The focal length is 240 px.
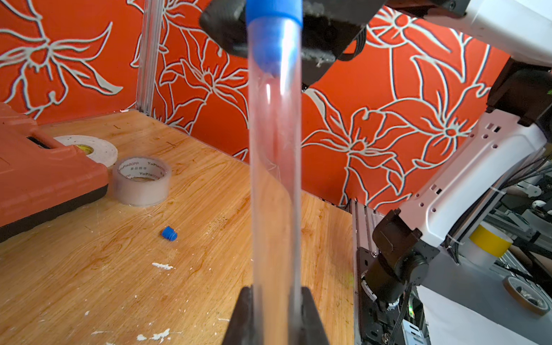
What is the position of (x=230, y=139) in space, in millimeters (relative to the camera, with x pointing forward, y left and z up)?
(779, 147, 102)

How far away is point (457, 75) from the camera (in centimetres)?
56.5

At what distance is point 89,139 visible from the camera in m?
0.522

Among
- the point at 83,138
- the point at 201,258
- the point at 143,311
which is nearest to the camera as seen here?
the point at 143,311

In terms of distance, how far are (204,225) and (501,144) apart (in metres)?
0.467

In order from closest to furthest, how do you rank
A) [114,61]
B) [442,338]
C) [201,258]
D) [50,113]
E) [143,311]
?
[143,311] → [201,258] → [442,338] → [50,113] → [114,61]

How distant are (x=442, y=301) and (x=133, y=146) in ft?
2.463

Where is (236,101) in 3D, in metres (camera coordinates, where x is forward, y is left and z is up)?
(0.729, 0.120, 0.206)

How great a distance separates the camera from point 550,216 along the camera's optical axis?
1.016 m

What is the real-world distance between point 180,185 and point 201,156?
141 millimetres

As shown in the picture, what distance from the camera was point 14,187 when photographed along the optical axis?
0.310 metres

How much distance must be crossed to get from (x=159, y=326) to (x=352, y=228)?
0.454 m

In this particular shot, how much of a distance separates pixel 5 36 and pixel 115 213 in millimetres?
373

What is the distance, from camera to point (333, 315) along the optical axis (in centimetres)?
38.0

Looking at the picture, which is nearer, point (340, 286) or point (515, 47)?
point (515, 47)

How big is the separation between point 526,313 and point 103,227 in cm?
90.2

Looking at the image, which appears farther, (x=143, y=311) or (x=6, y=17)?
(x=6, y=17)

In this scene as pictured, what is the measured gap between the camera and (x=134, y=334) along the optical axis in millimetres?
274

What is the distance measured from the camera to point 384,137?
658mm

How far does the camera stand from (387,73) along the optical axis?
60.3cm

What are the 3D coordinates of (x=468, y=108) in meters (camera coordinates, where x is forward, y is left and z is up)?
(0.584, -0.482, 0.151)

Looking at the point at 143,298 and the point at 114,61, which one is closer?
the point at 143,298

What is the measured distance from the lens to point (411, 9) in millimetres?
202
